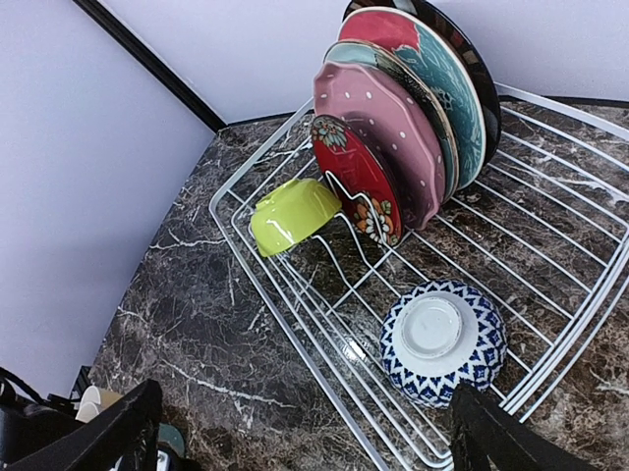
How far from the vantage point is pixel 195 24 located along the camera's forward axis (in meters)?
0.542

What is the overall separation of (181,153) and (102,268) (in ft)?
1.141

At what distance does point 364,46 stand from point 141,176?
651 mm

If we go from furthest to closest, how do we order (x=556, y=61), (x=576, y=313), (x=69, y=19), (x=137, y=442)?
(x=69, y=19), (x=556, y=61), (x=576, y=313), (x=137, y=442)

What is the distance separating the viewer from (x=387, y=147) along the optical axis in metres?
0.324

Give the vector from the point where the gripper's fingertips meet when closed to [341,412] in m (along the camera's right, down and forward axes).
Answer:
(0.035, 0.121, 0.206)

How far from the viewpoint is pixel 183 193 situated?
0.756 meters

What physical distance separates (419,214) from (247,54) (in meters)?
0.472

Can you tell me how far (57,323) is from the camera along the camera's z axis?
60.8cm

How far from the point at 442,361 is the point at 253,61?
23.85 inches

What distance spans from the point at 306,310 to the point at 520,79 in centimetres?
43.2

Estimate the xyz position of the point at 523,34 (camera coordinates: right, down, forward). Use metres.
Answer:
(0.275, -0.255, 0.311)

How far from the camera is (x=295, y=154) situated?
577 mm

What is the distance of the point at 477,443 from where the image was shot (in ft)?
0.249

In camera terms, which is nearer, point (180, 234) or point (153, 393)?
point (153, 393)

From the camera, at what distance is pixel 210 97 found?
774 mm

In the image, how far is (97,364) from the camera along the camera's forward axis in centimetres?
62.1

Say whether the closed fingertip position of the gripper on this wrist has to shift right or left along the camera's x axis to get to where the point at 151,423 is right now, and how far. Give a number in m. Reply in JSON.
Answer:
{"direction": "left", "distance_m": 0.047}

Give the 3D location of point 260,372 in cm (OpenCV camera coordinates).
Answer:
(-5.6, 16.9, 39.4)

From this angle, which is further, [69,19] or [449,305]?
[69,19]

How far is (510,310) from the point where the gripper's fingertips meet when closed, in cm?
24.2

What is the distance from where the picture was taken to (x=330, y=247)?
432mm

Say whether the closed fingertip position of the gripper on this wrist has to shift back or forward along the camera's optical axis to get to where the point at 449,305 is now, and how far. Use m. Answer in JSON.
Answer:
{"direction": "forward", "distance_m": 0.141}

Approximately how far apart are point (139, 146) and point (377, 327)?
2.233 ft

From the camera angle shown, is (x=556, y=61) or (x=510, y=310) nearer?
(x=510, y=310)

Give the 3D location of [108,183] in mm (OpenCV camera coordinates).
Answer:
(-451, -123, 676)

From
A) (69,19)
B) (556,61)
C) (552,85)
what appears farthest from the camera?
(69,19)
